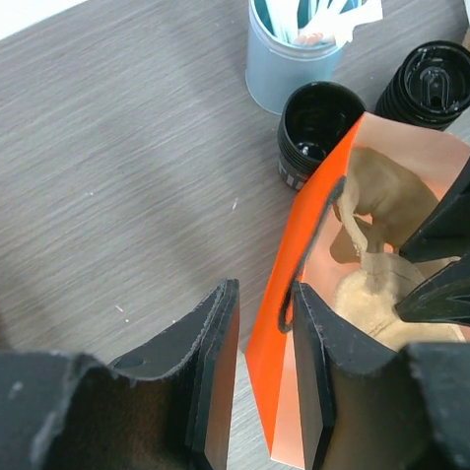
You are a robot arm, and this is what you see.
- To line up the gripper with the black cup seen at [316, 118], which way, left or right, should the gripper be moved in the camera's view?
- right
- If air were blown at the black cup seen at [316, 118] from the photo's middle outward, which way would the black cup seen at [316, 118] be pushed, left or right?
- right
